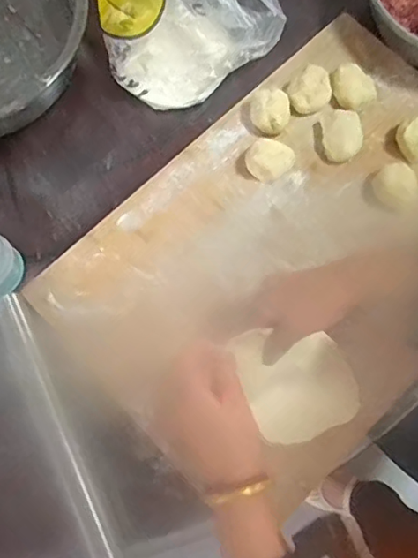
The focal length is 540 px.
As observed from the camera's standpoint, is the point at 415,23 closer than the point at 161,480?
No

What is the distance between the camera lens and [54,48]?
0.67 metres

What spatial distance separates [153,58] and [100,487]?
1.519ft

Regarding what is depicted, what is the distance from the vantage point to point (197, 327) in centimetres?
56.4

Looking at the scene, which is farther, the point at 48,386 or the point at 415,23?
the point at 415,23

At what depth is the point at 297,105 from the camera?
60.1 centimetres

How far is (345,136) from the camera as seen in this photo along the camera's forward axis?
573mm

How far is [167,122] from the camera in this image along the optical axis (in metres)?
0.65

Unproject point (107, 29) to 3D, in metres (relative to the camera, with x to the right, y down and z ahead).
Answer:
(-0.107, -0.264, 0.582)

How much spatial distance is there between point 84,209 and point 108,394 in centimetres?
21.1

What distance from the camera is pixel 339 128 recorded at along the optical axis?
1.879ft

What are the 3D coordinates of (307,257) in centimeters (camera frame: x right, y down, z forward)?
(10.5, -2.3, 56.5)

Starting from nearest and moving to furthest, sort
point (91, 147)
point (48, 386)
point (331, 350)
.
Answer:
point (331, 350) → point (48, 386) → point (91, 147)

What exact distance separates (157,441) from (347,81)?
43.4 centimetres

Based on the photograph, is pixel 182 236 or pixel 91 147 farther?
pixel 91 147

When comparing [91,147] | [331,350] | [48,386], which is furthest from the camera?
[91,147]

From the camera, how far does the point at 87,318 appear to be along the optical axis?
1.852 feet

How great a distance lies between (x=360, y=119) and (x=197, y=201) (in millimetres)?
205

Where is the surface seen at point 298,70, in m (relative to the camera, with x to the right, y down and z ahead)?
(0.103, -0.237, 0.611)

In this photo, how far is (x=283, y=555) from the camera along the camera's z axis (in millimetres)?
372

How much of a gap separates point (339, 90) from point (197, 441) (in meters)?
0.41

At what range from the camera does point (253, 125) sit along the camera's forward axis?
60.7 centimetres

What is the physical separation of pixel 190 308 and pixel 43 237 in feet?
0.61
